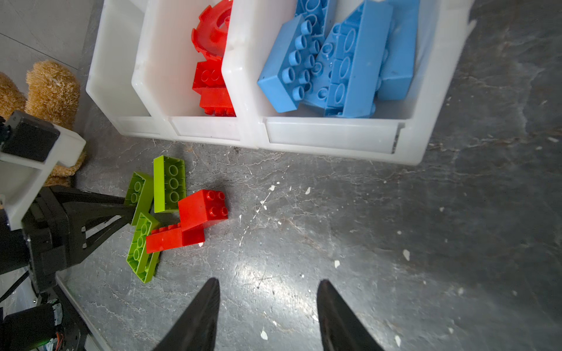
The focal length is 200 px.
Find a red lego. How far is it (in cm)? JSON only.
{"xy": [203, 210], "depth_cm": 19.6}
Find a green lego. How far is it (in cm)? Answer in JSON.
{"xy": [170, 192], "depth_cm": 24.0}
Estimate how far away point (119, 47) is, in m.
0.260
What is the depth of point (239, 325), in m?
0.198
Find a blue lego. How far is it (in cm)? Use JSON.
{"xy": [284, 82], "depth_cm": 13.7}
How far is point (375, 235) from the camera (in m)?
0.153
